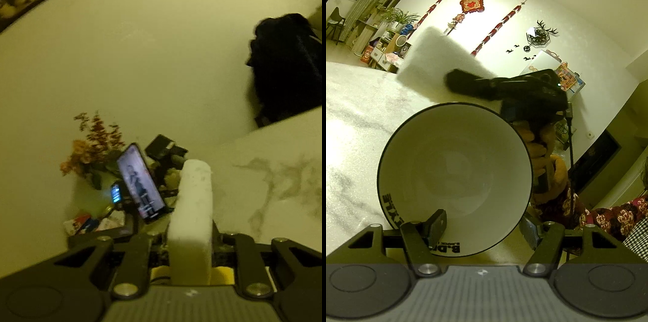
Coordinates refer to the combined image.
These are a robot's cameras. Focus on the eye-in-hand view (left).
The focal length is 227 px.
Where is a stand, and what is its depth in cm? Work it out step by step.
Pixel: (162, 147)
Endpoints: (149, 144), (172, 168)
Size in pixels = sqrt((172 - 149)^2 + (168 - 144)^2) = 33 px
Actual size ≈ 10.4 cm
Depth = focal length * actual size / size in pixels = 227 * 10.4 / 33 = 71.5 cm
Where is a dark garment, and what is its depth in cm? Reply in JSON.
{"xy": [292, 69], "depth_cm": 81.0}
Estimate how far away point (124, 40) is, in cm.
88.0
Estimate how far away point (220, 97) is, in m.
1.031
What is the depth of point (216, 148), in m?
0.659
